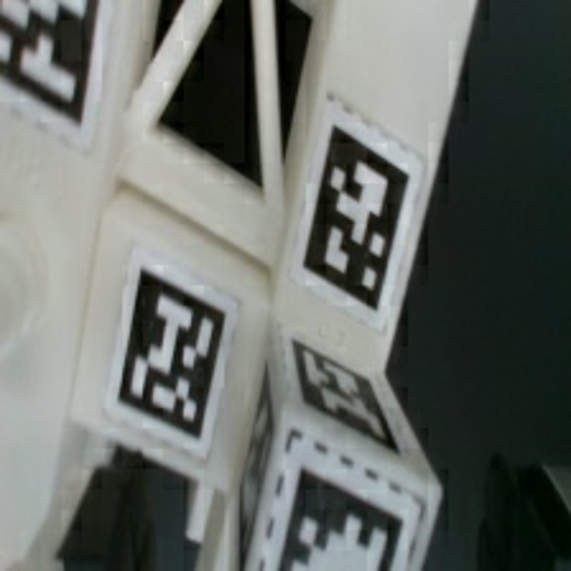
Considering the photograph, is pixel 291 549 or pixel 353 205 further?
pixel 353 205

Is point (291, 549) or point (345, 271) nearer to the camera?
point (291, 549)

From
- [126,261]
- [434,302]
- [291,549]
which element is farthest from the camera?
[434,302]

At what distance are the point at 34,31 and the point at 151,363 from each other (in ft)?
0.149

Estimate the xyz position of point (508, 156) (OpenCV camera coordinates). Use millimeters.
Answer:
(103, -33, 190)

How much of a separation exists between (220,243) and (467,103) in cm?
13.5

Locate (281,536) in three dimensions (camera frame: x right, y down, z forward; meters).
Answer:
(-0.001, 0.025, 0.069)

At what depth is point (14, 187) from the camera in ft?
0.276

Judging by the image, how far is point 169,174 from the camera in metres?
0.096

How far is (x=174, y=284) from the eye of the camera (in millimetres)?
93

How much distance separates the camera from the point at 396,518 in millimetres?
71

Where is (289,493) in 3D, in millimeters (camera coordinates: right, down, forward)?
(0, 20, 68)

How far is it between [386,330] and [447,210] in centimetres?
10.5

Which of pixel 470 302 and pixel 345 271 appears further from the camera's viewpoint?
pixel 470 302

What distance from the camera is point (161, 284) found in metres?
0.092

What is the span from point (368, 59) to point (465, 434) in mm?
156

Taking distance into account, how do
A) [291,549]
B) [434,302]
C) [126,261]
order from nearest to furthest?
[291,549] < [126,261] < [434,302]

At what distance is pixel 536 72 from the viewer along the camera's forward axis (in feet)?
0.612

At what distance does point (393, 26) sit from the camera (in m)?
0.090

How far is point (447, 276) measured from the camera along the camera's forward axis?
194mm

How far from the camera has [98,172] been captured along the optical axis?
0.283 feet

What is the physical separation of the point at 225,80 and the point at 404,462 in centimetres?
13.1

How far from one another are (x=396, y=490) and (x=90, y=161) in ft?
0.235
